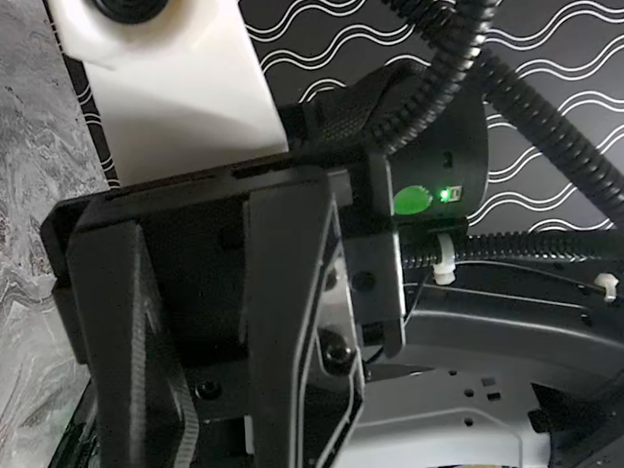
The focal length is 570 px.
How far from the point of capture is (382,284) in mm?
190

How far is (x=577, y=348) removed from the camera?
343mm

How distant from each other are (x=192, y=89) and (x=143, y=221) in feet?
0.12

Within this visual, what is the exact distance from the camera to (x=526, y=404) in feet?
1.20

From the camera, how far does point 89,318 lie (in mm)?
126

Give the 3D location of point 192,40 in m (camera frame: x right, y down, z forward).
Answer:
(-0.031, -0.045, 0.139)

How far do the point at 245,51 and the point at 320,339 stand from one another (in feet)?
0.25

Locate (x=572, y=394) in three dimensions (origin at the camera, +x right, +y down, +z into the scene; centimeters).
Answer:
(14.1, 8.6, 36.6)

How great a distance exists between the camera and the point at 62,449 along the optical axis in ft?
1.40

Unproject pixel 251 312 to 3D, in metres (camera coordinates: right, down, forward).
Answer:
(-0.014, 0.016, 0.126)

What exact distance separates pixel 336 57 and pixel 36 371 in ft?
1.40

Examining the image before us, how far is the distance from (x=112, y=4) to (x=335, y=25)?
516mm

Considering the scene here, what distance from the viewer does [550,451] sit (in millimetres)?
384

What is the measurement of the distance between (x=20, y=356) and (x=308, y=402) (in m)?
0.32

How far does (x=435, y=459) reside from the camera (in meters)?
0.40

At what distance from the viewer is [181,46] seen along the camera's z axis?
139 mm

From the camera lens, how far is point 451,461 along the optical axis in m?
0.40

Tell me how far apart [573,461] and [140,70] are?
0.34m
